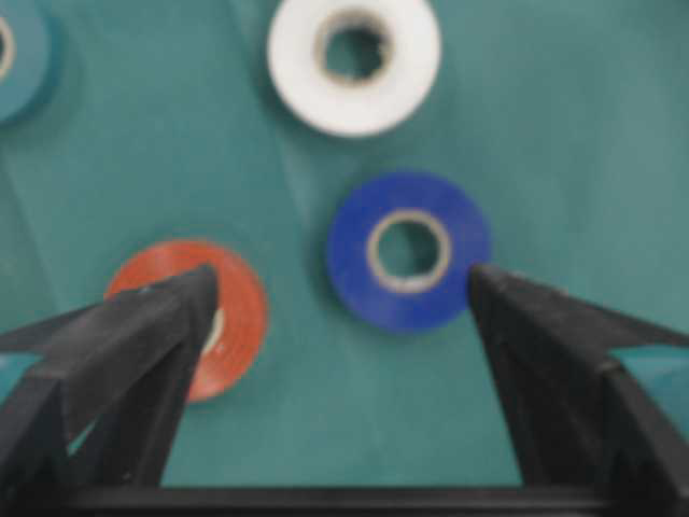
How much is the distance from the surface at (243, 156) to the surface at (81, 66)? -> 3.5 in
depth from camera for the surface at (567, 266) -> 12.9 in
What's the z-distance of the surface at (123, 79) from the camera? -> 12.9 in
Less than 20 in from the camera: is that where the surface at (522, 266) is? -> yes
